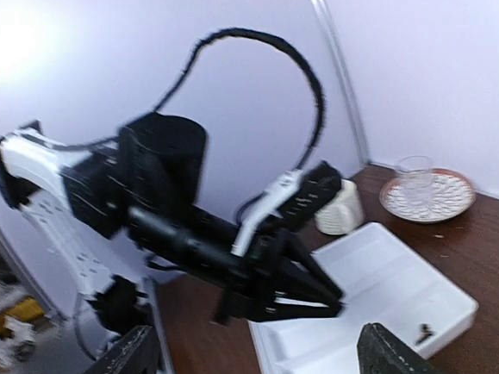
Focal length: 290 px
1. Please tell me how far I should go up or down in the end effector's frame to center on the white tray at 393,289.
down: 8.8 in
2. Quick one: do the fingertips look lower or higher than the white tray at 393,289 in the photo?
lower
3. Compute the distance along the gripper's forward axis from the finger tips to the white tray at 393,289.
9.8 in
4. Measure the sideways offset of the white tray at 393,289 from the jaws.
right: 8.7 in
